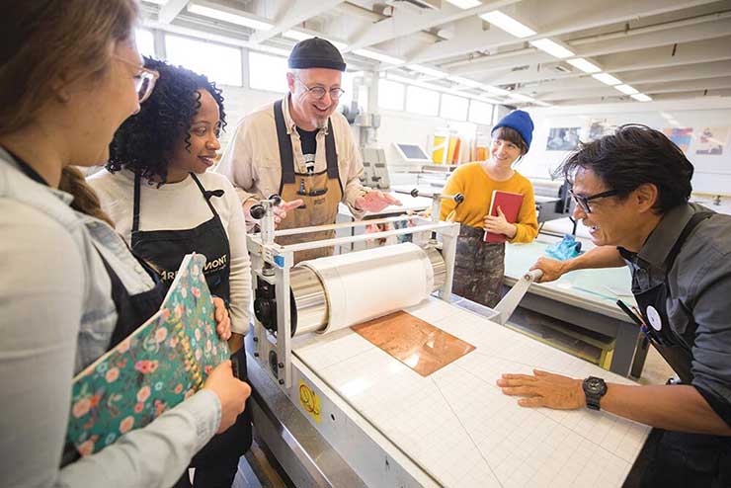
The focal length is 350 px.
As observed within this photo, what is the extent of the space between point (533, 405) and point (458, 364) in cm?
21

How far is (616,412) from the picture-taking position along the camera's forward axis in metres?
0.80

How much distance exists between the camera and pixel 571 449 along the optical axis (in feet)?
2.40

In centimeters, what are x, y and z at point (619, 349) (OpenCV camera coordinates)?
(137, 56, 187)

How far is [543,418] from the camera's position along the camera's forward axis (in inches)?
32.1

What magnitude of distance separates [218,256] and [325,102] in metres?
0.83

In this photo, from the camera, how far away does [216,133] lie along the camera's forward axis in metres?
1.08

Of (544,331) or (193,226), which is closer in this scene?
(193,226)

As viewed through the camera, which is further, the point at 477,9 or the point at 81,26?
the point at 477,9

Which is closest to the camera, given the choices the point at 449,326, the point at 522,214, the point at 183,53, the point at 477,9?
the point at 449,326

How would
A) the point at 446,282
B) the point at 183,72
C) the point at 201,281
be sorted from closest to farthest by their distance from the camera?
the point at 201,281, the point at 183,72, the point at 446,282

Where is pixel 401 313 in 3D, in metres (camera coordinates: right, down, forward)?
(0.13, 0.26, 1.30)

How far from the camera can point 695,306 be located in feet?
2.62

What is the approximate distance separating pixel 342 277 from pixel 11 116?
2.71 feet

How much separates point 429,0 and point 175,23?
8.35ft

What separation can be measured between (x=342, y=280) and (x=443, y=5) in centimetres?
291

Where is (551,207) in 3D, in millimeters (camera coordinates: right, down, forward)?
(1730, -335, 3240)

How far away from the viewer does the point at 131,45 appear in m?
0.49

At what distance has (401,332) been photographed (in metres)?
1.16

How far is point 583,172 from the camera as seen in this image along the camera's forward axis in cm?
104

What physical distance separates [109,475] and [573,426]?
34.6 inches

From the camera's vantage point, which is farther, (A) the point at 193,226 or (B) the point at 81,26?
(A) the point at 193,226

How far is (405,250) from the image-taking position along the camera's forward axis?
1.32 metres
